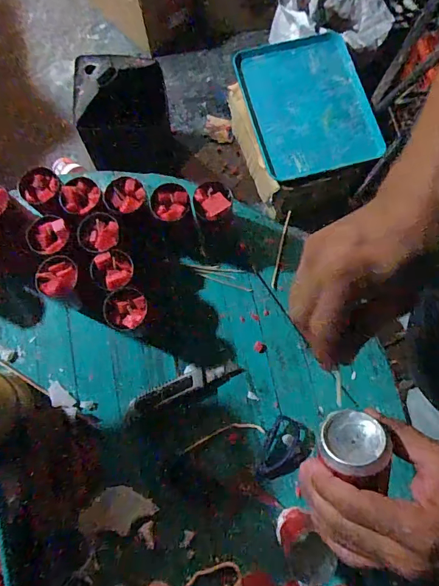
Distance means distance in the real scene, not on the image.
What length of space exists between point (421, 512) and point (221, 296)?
1.259 ft

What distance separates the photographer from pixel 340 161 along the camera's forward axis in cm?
114.0

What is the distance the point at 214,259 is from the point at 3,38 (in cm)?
155.4

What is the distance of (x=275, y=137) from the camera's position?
1.17m

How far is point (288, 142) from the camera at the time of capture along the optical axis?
1164 millimetres

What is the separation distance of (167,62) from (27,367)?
130.8 centimetres

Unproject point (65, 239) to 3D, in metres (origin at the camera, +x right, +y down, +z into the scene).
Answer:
(-0.198, -0.068, 0.517)

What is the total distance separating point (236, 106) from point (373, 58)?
469mm

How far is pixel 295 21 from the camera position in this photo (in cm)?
132.6

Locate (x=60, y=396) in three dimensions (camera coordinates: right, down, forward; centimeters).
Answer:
(-22.0, 14.2, 55.6)

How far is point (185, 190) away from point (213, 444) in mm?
342

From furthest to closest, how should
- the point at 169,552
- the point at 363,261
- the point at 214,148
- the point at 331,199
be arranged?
the point at 214,148, the point at 331,199, the point at 169,552, the point at 363,261

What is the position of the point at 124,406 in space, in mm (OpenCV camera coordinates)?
(-129, 155, 549)

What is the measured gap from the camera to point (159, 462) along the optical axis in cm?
54.4

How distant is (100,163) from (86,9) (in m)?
0.71

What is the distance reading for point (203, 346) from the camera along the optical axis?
0.57 m

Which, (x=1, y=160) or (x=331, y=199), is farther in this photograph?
(x=1, y=160)

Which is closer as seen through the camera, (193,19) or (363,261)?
(363,261)

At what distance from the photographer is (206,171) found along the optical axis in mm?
1460

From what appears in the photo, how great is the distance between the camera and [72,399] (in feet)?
1.82

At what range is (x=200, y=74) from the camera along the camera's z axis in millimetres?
1486

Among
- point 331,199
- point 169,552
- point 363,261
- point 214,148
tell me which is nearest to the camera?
point 363,261

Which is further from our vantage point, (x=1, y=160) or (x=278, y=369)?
(x=1, y=160)
